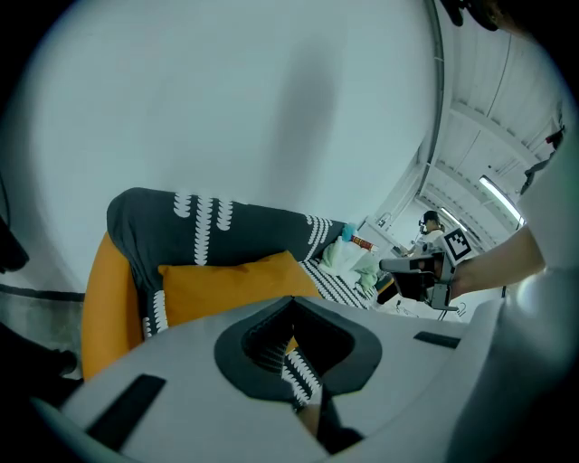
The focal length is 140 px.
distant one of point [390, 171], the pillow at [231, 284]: point [390, 171]
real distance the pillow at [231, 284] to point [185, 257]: 16.5 cm
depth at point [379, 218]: 173.6 cm
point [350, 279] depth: 86.7 cm
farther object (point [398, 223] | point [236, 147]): point [398, 223]
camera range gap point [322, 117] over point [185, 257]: 7.3 cm
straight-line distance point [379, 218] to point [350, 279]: 132.4 cm
